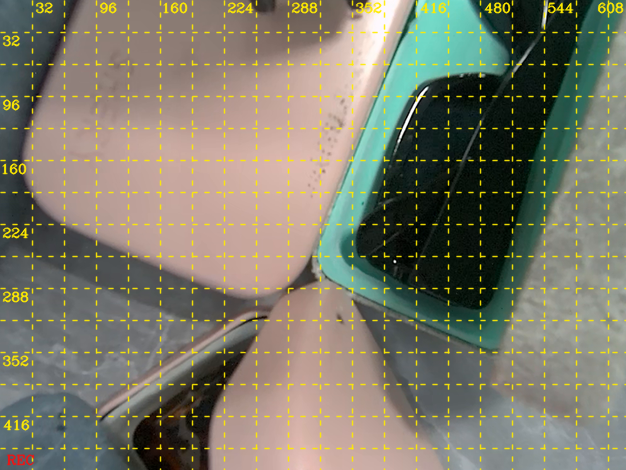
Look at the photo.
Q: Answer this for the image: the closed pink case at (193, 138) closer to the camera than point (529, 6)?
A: Yes
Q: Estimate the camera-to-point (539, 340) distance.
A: 6cm
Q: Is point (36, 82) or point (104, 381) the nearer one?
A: Point (36, 82)
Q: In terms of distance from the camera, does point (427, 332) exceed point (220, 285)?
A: Yes
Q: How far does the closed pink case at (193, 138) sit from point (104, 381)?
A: 7cm
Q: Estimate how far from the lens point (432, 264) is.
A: 12cm
